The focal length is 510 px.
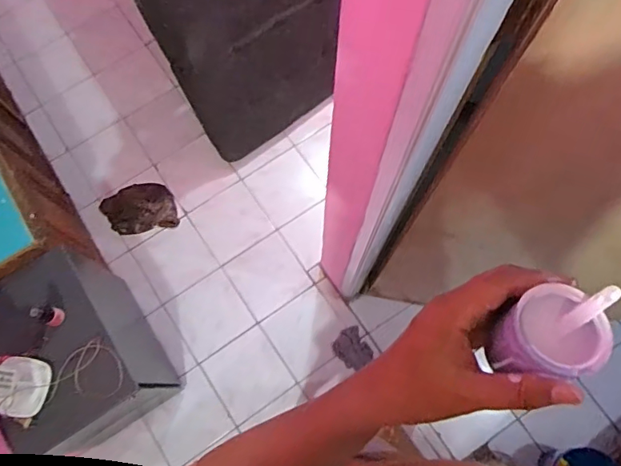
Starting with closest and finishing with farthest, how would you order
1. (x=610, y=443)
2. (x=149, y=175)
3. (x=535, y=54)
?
1. (x=535, y=54)
2. (x=610, y=443)
3. (x=149, y=175)

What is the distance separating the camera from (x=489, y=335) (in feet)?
1.17

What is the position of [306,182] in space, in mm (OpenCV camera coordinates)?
(-23, -246, 2509)

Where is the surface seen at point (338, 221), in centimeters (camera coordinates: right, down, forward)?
(8.2, -3.5, 152.9)

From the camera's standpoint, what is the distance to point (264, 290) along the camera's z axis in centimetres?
247.1

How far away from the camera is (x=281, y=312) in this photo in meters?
2.43

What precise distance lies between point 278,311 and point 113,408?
913 millimetres

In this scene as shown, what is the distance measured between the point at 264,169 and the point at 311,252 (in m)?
0.48

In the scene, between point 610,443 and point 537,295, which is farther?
point 610,443

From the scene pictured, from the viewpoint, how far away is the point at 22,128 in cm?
232.8

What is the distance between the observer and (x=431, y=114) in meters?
0.70

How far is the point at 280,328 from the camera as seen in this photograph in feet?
7.96

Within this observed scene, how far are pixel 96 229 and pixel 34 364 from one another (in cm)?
111.3

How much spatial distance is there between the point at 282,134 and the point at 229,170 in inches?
12.66

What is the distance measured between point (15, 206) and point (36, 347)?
1.769 ft

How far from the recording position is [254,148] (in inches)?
99.28

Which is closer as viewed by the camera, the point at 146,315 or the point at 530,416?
the point at 530,416

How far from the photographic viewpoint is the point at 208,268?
253.1cm

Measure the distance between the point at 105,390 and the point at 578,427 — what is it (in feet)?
6.16

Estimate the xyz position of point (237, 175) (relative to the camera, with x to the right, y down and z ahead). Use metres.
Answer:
(-0.362, -0.282, 2.510)

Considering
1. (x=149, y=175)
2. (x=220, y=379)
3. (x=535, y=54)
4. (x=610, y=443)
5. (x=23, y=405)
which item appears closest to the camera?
(x=535, y=54)

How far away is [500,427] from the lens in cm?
209.7

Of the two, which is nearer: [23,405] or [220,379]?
[23,405]
